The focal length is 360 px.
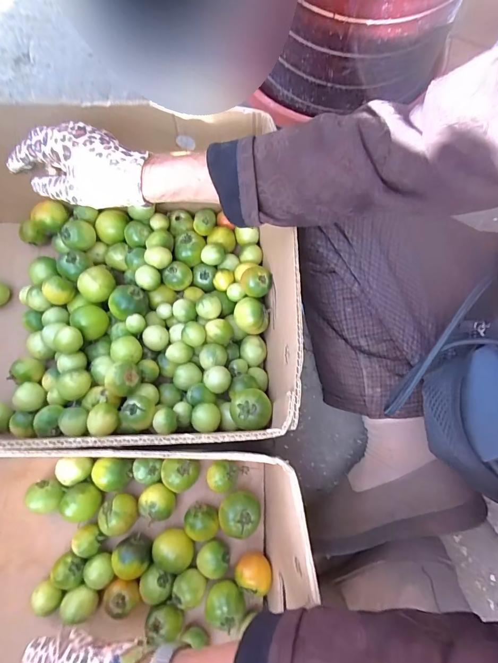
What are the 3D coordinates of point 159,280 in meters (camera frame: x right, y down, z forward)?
(-0.124, -0.070, 0.500)

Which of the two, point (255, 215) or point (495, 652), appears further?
point (255, 215)

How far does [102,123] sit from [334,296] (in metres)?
0.333

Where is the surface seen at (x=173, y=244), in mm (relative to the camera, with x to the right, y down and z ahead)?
(-107, -122, 509)

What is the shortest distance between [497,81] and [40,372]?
55.0 centimetres

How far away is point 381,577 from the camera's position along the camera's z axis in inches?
15.15

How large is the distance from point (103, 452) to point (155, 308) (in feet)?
0.858

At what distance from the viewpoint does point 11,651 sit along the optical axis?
42.0 centimetres

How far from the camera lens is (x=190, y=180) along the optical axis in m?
0.337

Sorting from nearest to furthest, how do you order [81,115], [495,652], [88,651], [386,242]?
1. [495,652]
2. [88,651]
3. [386,242]
4. [81,115]

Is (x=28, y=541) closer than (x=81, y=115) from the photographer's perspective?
No

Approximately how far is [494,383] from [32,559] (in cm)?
56.1

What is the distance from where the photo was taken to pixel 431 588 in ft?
1.194

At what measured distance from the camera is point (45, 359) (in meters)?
0.500

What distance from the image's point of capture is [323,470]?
1.633ft

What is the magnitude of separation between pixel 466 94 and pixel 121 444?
13.86 inches

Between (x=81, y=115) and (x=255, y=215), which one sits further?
(x=81, y=115)

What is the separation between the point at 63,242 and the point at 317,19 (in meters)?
0.434

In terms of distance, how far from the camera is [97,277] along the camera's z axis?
1.576 feet

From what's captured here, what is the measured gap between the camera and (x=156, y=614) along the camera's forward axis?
16.20 inches

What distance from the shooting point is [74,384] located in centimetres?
43.3

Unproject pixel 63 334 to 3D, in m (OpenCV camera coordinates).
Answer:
(-0.231, 0.004, 0.450)

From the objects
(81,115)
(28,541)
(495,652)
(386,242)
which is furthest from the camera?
(28,541)
